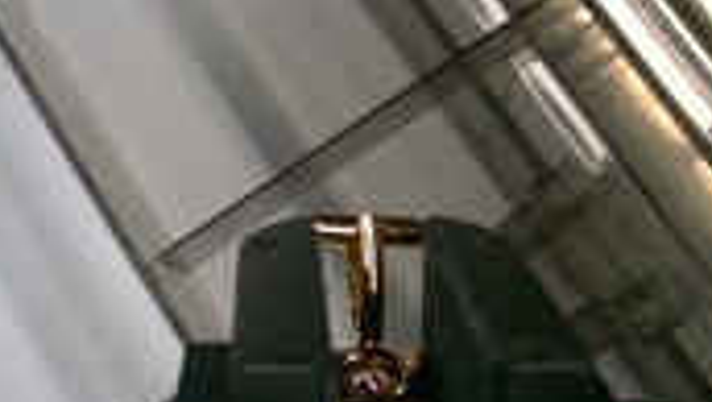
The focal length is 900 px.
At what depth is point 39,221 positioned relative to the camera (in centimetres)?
22.4

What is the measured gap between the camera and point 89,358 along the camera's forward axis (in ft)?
0.712

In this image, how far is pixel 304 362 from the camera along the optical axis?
0.075 metres

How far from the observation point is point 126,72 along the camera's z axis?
0.230 m

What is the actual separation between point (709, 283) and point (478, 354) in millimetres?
65

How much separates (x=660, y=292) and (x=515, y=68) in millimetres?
44

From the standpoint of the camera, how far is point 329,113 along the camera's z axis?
22.6cm

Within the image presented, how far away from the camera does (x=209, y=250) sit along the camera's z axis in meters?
0.142

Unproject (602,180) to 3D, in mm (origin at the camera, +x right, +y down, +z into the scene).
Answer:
(39, -3, 146)

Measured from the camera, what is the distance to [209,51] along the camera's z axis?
230 mm

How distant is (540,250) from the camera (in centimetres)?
19.7

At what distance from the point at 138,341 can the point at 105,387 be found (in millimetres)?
14

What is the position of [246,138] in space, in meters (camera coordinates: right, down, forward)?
(-0.028, -0.015, 0.226)

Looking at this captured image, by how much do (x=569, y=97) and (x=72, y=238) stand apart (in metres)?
0.135

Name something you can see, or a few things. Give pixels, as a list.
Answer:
- gold ring (366, 304)
